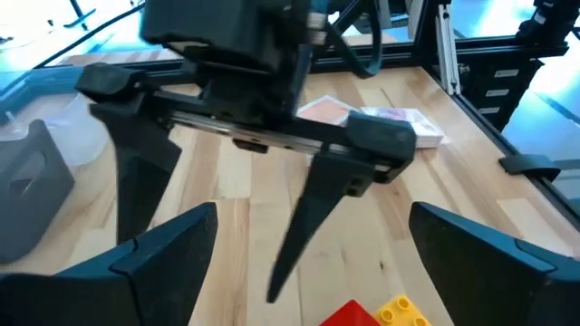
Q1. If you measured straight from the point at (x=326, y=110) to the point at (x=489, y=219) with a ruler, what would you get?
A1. 239 mm

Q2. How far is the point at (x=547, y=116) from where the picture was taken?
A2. 1787 mm

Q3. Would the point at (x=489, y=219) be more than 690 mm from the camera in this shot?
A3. nope

